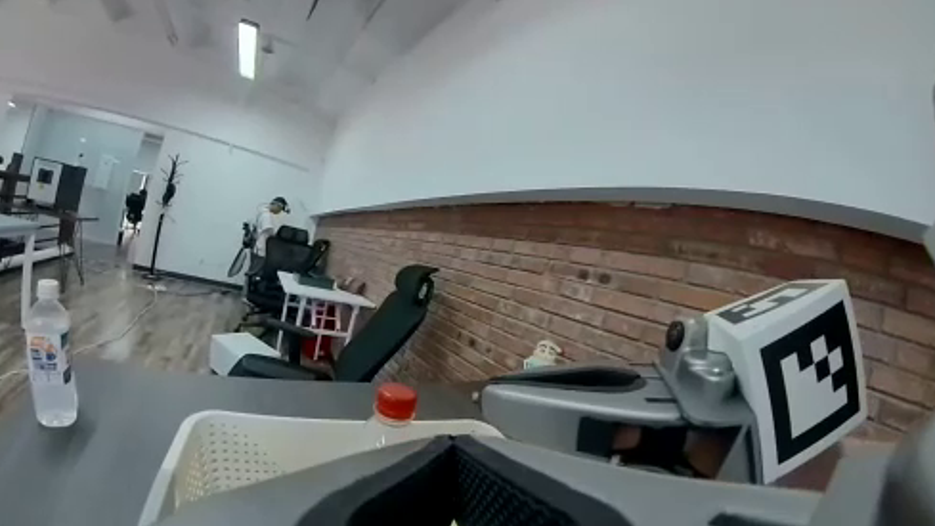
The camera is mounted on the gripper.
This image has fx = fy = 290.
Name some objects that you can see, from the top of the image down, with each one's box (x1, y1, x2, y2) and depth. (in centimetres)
black office chair: [235, 226, 317, 331], 282.7 cm
black office chair: [229, 266, 438, 383], 119.9 cm
white table: [277, 272, 375, 354], 168.0 cm
bottle with red cap: [365, 383, 417, 449], 21.2 cm

